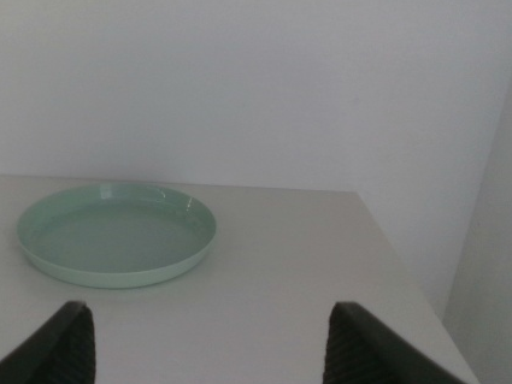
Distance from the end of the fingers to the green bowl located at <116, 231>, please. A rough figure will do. 0.43 meters.
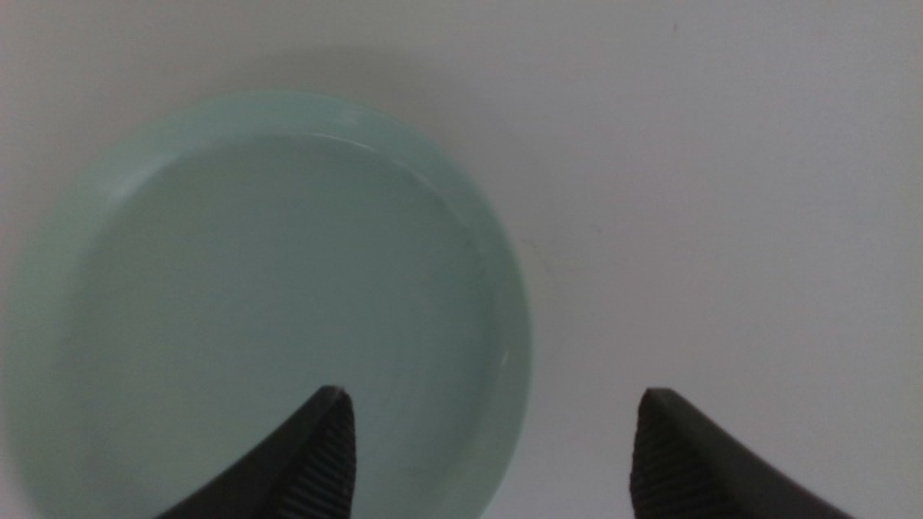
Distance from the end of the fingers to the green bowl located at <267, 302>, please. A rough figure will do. 0.15 meters.
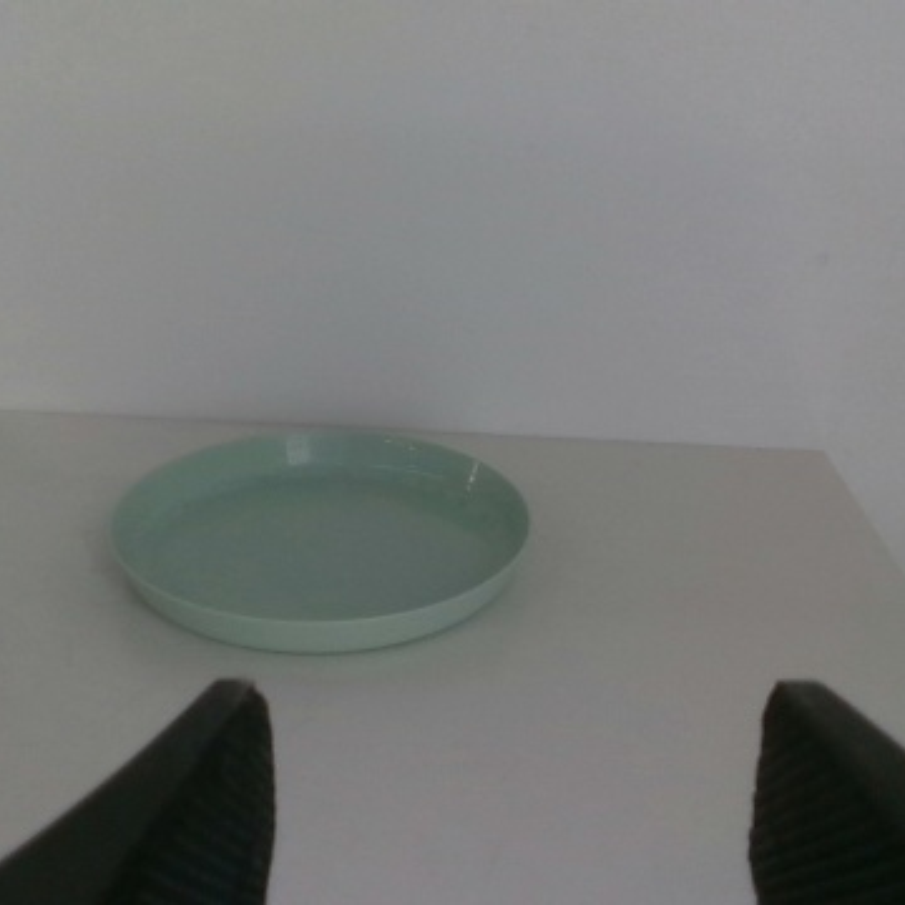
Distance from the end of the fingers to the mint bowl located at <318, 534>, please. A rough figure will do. 0.42 meters.
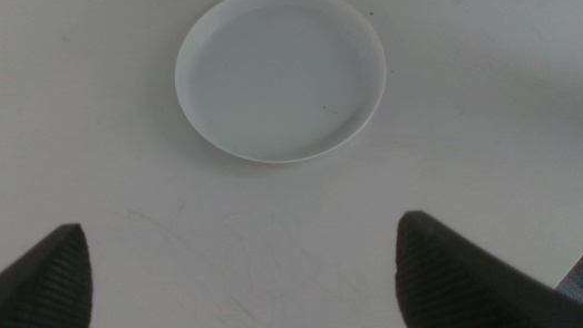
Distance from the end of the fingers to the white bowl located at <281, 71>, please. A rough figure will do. 0.37 meters.
